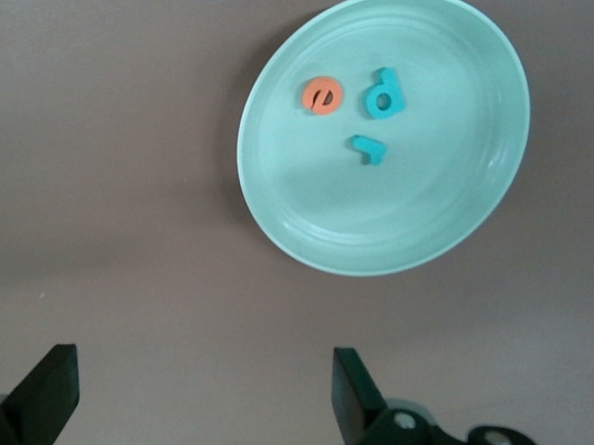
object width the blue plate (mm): 196
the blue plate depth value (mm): 333
